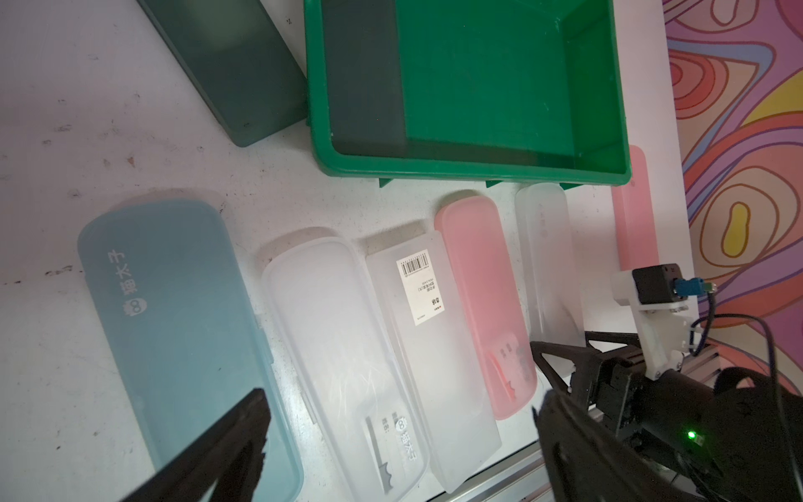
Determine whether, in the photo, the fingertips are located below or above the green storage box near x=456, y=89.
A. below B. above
A.

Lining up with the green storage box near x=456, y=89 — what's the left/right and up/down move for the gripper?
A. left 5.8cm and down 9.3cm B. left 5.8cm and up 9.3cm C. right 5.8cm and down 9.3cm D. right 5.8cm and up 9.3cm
D.

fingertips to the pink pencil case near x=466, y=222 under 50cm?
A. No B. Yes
B.

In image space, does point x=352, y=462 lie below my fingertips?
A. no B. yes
B.

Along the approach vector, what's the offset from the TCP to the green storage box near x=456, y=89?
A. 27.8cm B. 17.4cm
A.

